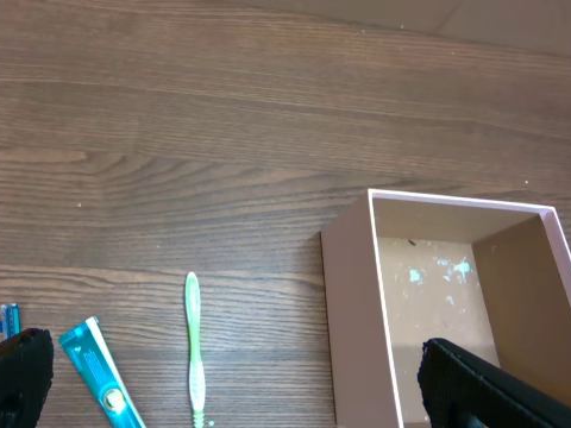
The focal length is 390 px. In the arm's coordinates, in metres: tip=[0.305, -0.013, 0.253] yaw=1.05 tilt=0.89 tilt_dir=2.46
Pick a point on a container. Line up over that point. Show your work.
Container: pixel (346, 310)
Going straight down, the gripper lands at: (173, 375)
Error right in the picture ≈ 0.144 m
Error up in the picture ≈ 0.053 m
Picture right, in the arm's axes = (cos(yaw), sin(yaw)) = (cos(1.05), sin(1.05)) = (0.498, 0.867)
Picture up, in the arm's axes = (-sin(yaw), cos(yaw)) = (-0.867, 0.498)
Move = error right × picture right + error up × picture up = 0.144 × (0.498, 0.867) + 0.053 × (-0.867, 0.498) = (0.026, 0.151) m
Goal = tip + move = (0.305, -0.013) + (0.026, 0.151) = (0.331, 0.138) m
Length of the move = √(0.026² + 0.151²) = 0.153 m
Lined up to begin with (within 0.02 m)? 0.153 ≥ 0.02, so no
